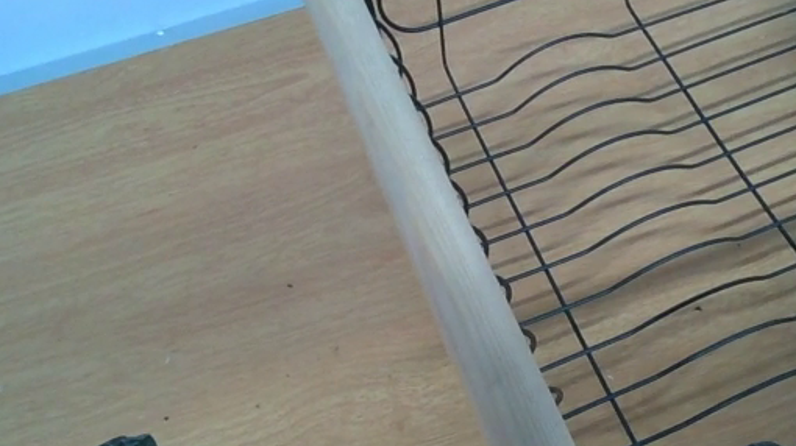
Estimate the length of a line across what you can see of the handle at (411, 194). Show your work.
Actual size ~ 1.7 cm
Opposite edges: (389, 204), (446, 179)
Size in the image = sqrt((446 - 389)**2 + (204 - 179)**2) = 62 px
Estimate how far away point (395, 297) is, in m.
0.363
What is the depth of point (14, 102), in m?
0.449
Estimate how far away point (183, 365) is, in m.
0.355
